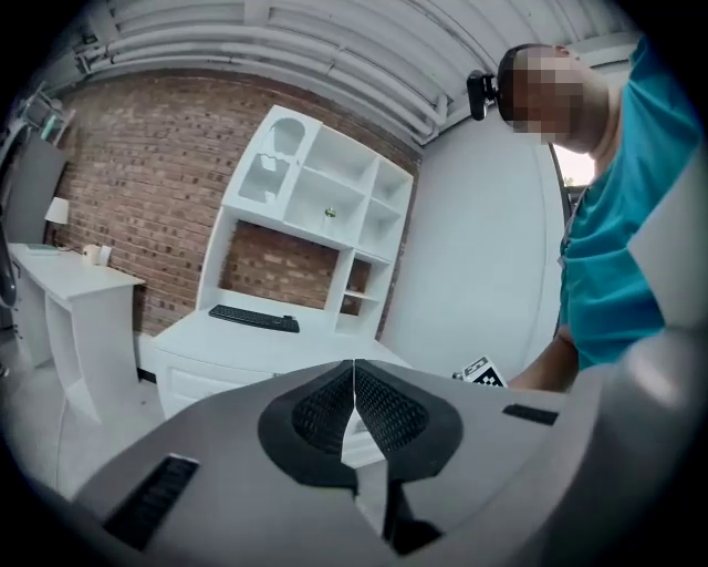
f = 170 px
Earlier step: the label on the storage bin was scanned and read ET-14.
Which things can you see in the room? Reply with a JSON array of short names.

["keyboard", "desk", "shelves", "lamp", "mug", "brick wall", "ceiling pipes", "person"]

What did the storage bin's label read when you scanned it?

ET-14

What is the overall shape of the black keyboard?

A long, thin rectangle

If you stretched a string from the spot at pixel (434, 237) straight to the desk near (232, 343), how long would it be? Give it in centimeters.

135.8 cm

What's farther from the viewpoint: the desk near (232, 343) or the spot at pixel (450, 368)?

the spot at pixel (450, 368)

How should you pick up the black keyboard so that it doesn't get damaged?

Grip it gently and keep it level

